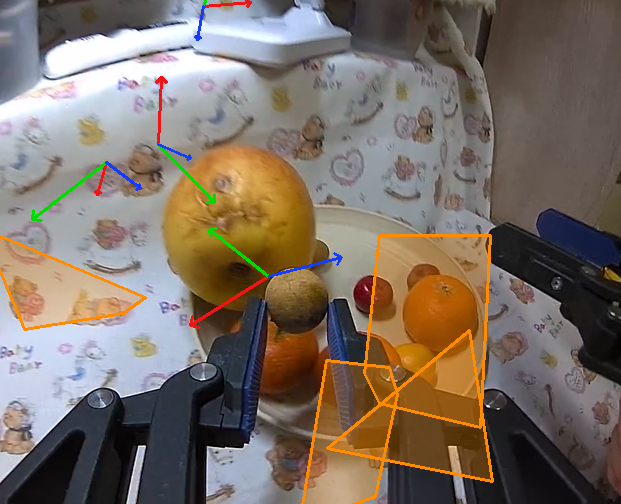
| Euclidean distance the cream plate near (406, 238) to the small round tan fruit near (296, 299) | 182 millimeters. |
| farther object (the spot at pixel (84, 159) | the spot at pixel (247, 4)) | The spot at pixel (247, 4). |
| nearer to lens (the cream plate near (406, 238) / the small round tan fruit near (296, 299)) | The small round tan fruit. |
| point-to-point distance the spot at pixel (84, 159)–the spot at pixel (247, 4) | 222 millimeters. |
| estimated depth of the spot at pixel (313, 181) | 284 millimeters. |
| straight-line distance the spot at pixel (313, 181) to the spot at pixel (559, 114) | 275 millimeters. |
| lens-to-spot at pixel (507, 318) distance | 258 millimeters. |
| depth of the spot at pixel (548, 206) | 315 millimeters. |
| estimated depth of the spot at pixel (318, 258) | 254 millimeters. |
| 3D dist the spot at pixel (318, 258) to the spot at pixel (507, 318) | 175 millimeters. |
